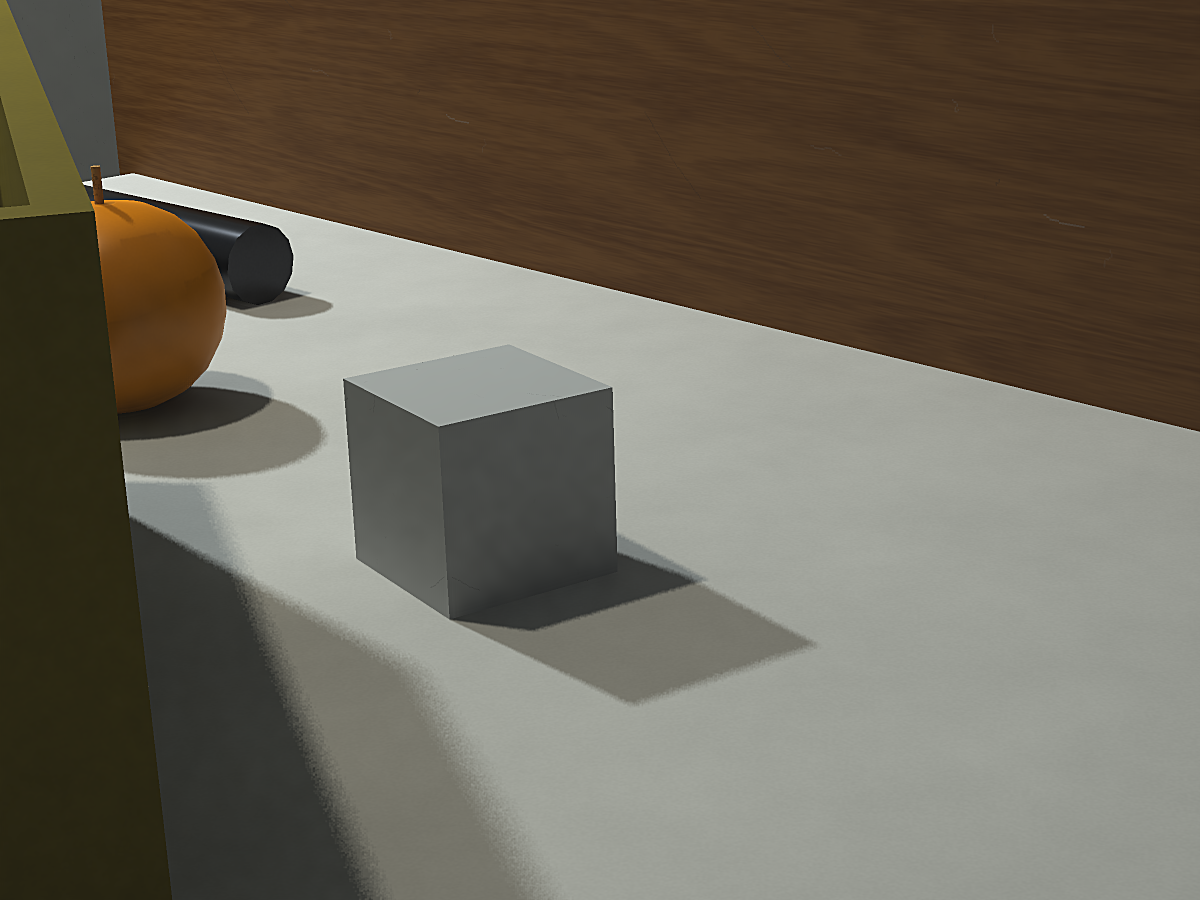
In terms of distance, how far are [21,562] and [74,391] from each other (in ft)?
0.072

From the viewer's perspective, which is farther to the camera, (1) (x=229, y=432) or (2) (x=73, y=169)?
(1) (x=229, y=432)

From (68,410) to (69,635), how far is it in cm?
2.8

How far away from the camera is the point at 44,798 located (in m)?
0.248

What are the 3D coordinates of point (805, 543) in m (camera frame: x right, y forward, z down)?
(0.046, 0.447, 0.021)

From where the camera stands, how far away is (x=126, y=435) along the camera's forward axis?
534 mm

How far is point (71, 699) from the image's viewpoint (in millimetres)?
245

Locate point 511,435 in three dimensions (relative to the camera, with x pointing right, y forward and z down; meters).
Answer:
(-0.018, 0.410, -0.003)

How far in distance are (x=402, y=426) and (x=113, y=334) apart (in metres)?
0.141

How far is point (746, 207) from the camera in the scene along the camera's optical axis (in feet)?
2.006

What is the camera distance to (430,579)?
0.417 m

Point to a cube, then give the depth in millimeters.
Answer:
(482, 477), 409 millimeters

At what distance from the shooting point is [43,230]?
227mm

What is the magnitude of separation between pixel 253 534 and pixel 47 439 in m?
0.229

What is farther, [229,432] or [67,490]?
[229,432]

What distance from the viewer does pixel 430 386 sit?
0.425m

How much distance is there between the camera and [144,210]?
21.22 inches

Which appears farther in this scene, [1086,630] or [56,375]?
[1086,630]
